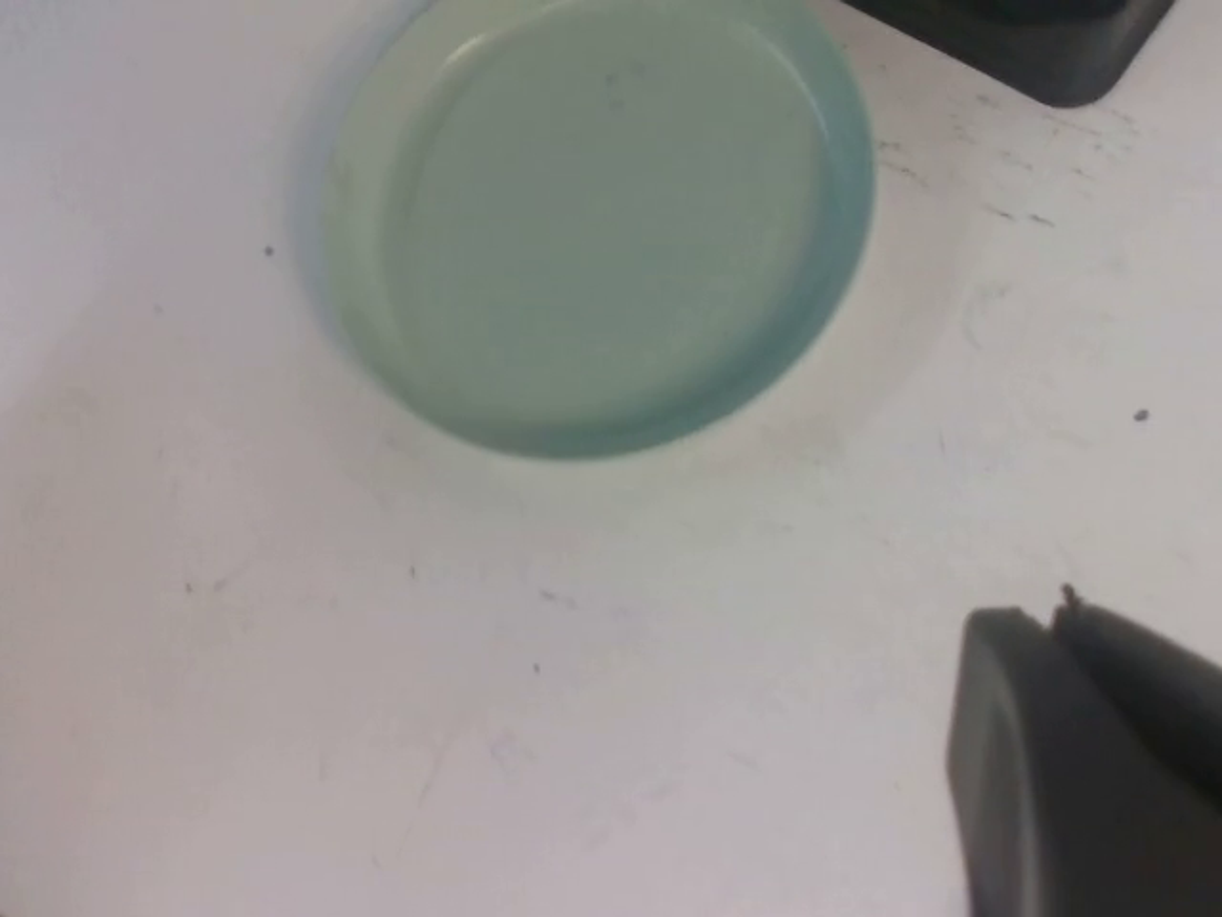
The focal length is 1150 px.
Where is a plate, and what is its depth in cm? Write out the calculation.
Location: (600, 205)
Endpoints: (325, 228), (867, 228)
Apparent span = 867 - 325 = 542 px
True span ≈ 19.3 cm
Depth = focal length · true span / apparent span = 1150 · 19.3 / 542 = 41.0 cm
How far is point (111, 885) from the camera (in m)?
0.39
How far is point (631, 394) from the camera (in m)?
0.39
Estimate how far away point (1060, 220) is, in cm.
37.4
